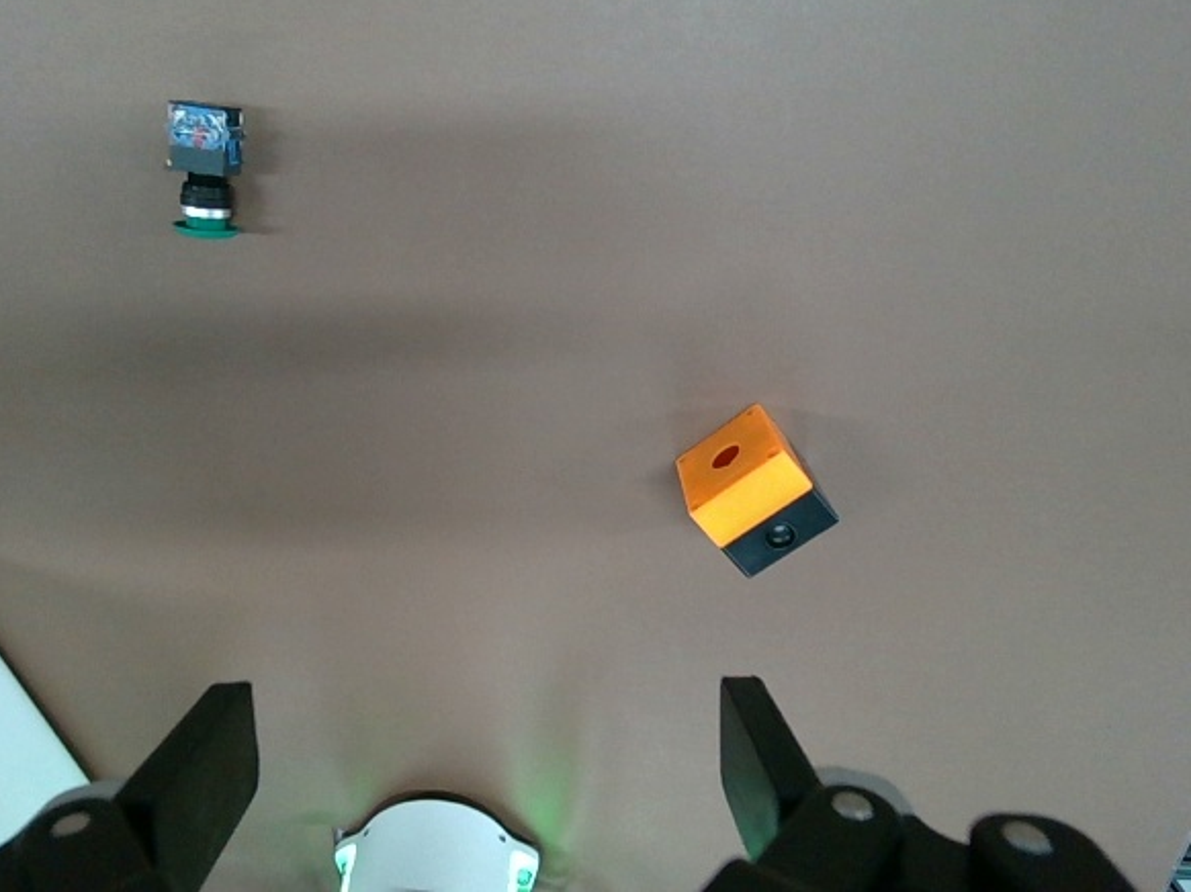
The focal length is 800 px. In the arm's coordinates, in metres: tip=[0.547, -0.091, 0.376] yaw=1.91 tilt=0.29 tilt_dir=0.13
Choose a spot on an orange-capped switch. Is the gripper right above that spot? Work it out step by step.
Orange-capped switch: pixel (752, 494)
Spot straight below the gripper: (553, 267)
Error right in the picture ≈ 0.126 m
Error up in the picture ≈ -0.127 m
Picture right, in the arm's axes = (cos(yaw), sin(yaw)) = (cos(1.91), sin(1.91)) = (-0.333, 0.943)
Picture up, in the arm's axes = (-sin(yaw), cos(yaw)) = (-0.943, -0.333)
Move = error right × picture right + error up × picture up = 0.126 × (-0.333, 0.943) + (-0.127) × (-0.943, -0.333) = (0.078, 0.161) m
Target = tip + move = (0.547, -0.091) + (0.078, 0.161) = (0.625, 0.070) m
Length of the move = √(0.078² + 0.161²) = 0.179 m
Lined up (within 0.02 m)? 0.179 ≥ 0.02, so no
